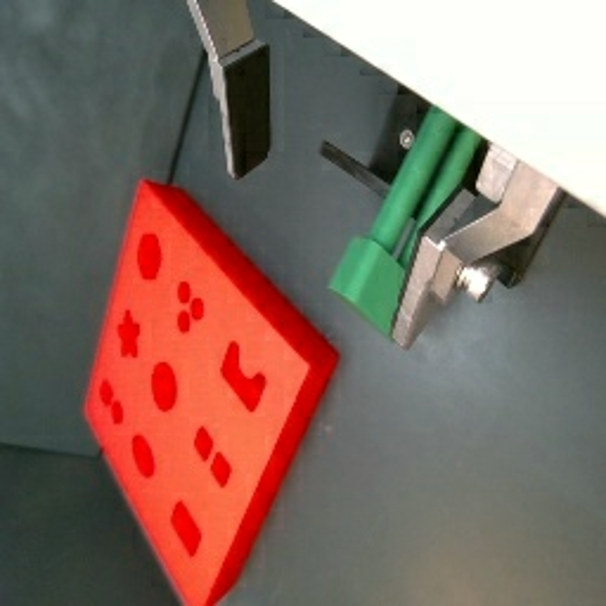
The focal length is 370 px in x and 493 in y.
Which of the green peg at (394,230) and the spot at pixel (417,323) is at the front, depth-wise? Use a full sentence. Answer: Of the spot at pixel (417,323) and the green peg at (394,230), the one nearer the lens is the spot at pixel (417,323).
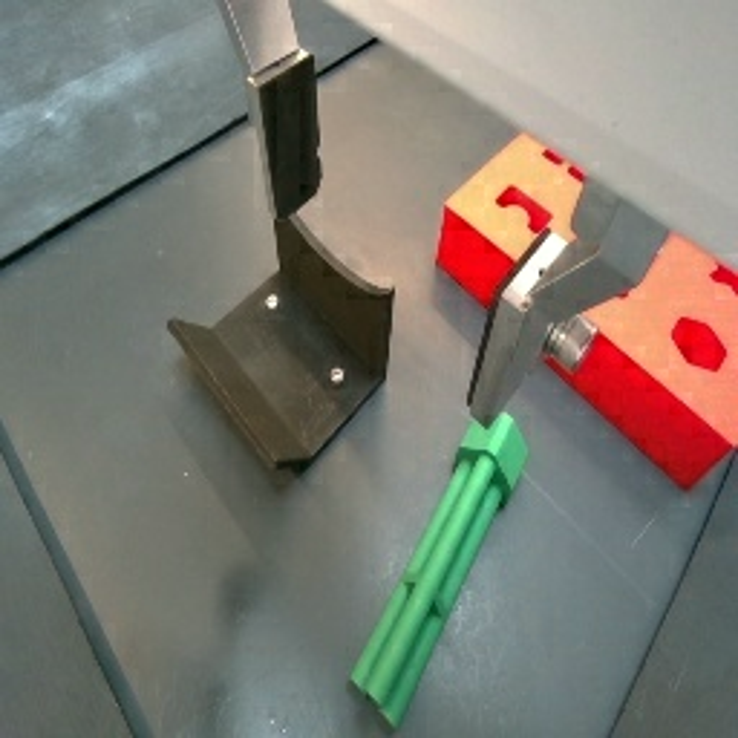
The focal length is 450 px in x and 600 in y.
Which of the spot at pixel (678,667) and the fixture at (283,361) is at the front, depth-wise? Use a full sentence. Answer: Of the fixture at (283,361) and the spot at pixel (678,667), the one nearer the lens is the spot at pixel (678,667).
